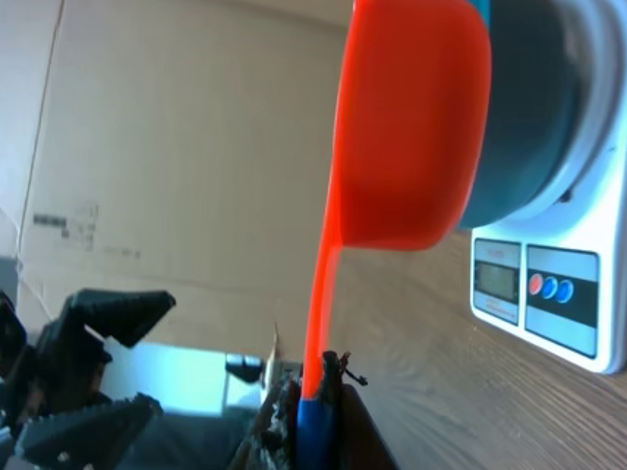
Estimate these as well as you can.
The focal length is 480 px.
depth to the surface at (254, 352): 45.7 inches
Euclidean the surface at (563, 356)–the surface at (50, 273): 43.3 inches
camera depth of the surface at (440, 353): 18.2 inches
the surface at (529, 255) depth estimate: 11.8 inches
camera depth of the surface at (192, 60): 39.4 inches
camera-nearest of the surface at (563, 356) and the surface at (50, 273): the surface at (563, 356)
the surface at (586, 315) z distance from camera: 9.7 inches
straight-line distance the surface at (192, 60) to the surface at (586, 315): 37.3 inches
